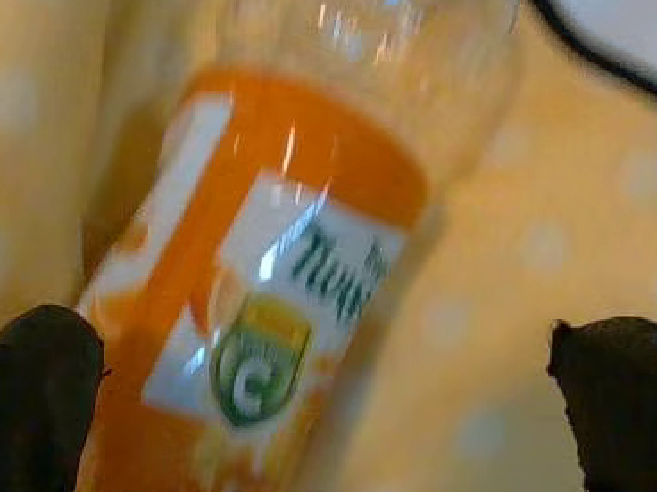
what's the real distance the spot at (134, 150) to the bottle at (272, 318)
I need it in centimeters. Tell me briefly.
Close to 5.1 centimetres.
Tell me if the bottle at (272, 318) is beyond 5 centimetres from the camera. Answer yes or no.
yes
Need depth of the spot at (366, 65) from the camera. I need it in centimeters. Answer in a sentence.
It's 14.7 centimetres away.
